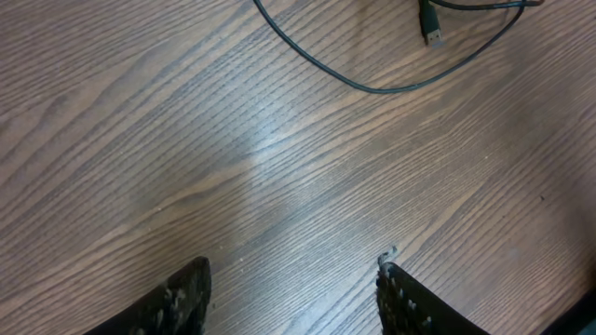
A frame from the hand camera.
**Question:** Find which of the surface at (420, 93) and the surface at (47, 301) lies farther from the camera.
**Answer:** the surface at (420, 93)

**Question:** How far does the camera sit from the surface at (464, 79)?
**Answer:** approx. 32.8 centimetres

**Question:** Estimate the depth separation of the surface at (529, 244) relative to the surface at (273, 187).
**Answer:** approx. 6.5 centimetres

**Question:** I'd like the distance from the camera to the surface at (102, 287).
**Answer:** approx. 26.3 centimetres

